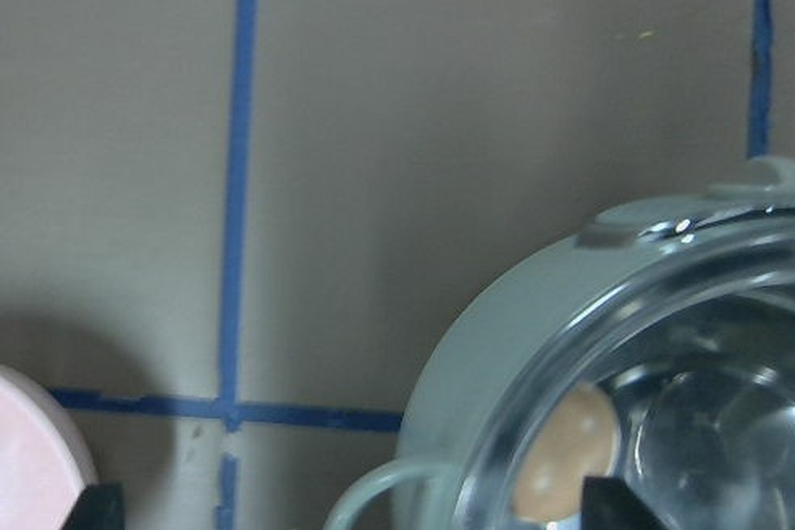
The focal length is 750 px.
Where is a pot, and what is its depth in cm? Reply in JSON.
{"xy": [619, 378], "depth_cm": 31.6}
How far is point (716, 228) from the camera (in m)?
0.24
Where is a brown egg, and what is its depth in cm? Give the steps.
Location: (577, 440)
Opposite edges: (535, 520), (605, 397)
Apparent span = √((605 − 535)² + (520 − 397)²) = 142 px
Real span ≈ 5.5 cm
Depth = focal length × real span ÷ apparent span = 750 × 5.5 ÷ 142 = 29.0 cm
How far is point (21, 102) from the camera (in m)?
0.37
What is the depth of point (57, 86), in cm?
37.1
